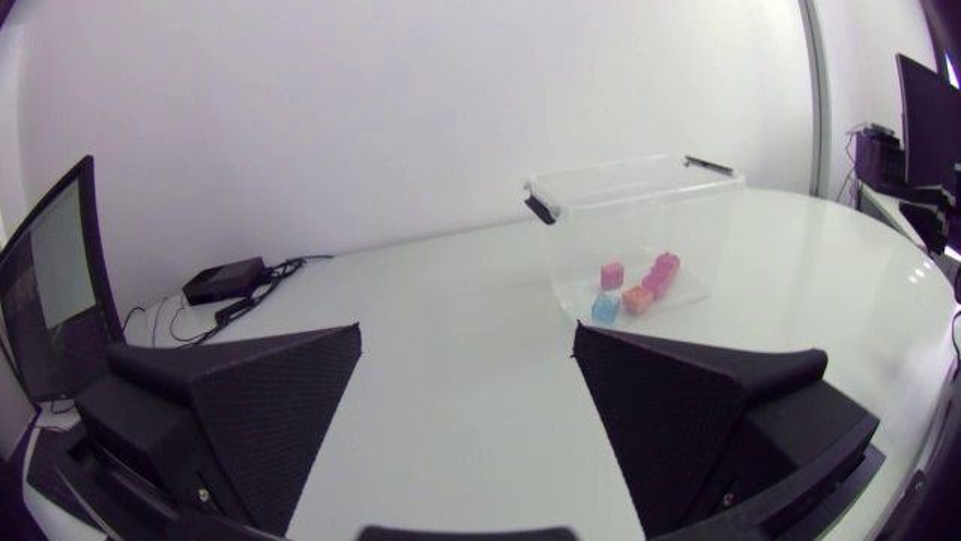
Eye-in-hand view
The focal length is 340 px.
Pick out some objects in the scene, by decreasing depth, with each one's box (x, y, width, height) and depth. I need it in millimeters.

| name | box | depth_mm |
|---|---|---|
| blue block | [592, 293, 28, 32] | 400 |
| pink block | [622, 286, 31, 30] | 395 |
| pink block | [641, 274, 32, 27] | 386 |
| pink block | [601, 261, 24, 29] | 374 |
| pink block | [652, 252, 28, 22] | 371 |
| clear plastic storage box | [526, 156, 219, 173] | 338 |

